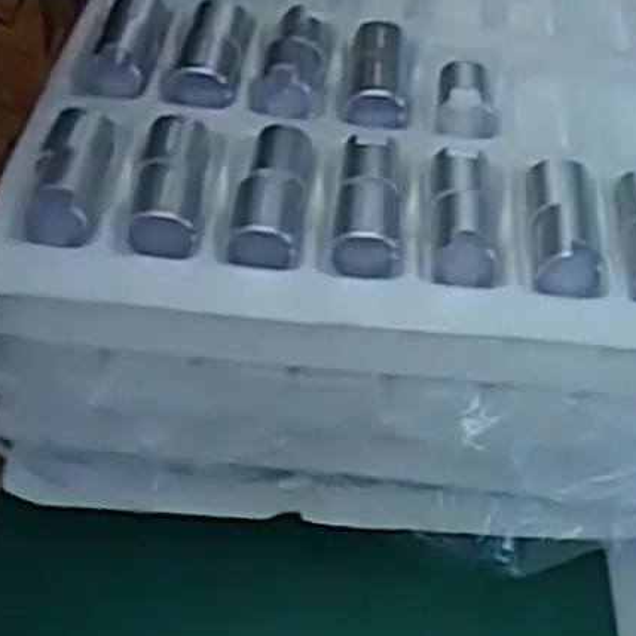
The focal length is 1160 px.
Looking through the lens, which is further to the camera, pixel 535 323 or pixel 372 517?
pixel 372 517

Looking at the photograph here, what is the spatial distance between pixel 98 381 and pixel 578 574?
0.770 ft

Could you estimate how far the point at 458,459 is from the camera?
1.718 ft

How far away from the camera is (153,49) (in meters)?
0.644

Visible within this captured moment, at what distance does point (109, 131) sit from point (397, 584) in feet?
0.846

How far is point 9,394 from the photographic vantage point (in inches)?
20.69

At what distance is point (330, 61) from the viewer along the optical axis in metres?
0.627

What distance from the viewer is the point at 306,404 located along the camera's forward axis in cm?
51.2

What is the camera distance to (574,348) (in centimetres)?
48.0

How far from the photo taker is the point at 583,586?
0.532 m

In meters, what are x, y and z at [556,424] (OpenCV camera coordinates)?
(0.105, 0.047, 0.507)

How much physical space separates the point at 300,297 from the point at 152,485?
0.125 m

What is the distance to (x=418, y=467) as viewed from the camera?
1.739 feet

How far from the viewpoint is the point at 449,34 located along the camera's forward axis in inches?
26.13

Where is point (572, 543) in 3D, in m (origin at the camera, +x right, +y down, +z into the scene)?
(0.119, 0.105, 0.541)

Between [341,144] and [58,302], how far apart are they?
6.37 inches

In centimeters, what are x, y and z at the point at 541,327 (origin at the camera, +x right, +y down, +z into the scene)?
(9.2, 0.4, 47.5)

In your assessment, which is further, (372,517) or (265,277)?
(372,517)

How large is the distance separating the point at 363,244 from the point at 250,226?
50mm

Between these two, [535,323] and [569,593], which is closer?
[535,323]

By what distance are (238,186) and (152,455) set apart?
12.9cm
